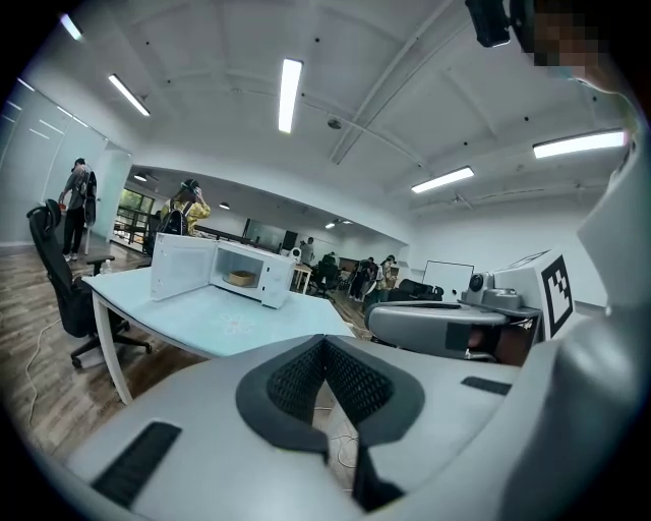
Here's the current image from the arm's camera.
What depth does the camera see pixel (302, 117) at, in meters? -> It's 2.22 meters away.
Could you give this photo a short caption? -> A white microwave stands open on a table in a busy, brightly lit workspace.
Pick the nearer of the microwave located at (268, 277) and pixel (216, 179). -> The microwave located at (268, 277), I think.
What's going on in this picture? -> A wide fisheye view shows a large room with an open white microwave on a pale table, a black office chair beside it, grey machine parts up close and several people in the background.
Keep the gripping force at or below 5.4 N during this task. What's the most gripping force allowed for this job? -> 5.4 N
